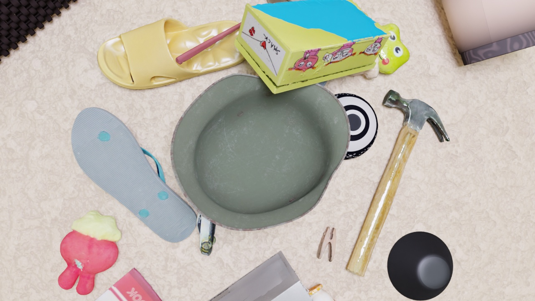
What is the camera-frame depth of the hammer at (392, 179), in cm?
68.8
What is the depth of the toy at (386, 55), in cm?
69.3
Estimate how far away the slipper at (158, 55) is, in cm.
64.8
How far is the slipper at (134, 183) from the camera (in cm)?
64.9
